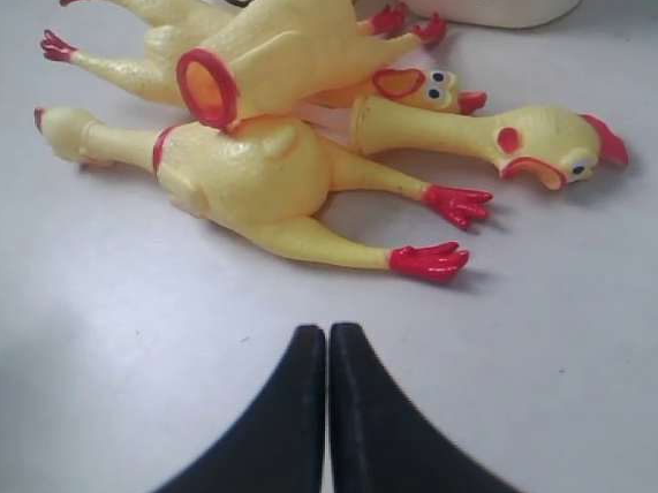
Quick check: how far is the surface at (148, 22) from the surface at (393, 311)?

30.6 cm

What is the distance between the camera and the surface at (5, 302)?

43.3 cm

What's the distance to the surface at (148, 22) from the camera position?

44.8 cm

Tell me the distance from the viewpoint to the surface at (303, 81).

33.5 cm

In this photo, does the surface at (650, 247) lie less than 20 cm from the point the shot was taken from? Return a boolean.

false

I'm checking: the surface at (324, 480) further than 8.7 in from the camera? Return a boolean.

false

